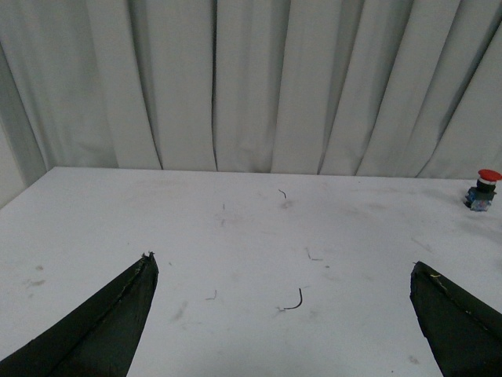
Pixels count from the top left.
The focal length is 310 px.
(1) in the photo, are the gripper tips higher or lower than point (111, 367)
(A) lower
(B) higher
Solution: (B)
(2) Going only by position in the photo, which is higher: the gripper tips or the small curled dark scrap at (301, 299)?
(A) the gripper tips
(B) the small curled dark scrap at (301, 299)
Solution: (A)
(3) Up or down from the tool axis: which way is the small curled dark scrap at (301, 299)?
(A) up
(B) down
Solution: (B)
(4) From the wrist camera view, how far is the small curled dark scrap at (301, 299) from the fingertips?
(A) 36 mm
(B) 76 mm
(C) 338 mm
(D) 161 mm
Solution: (C)
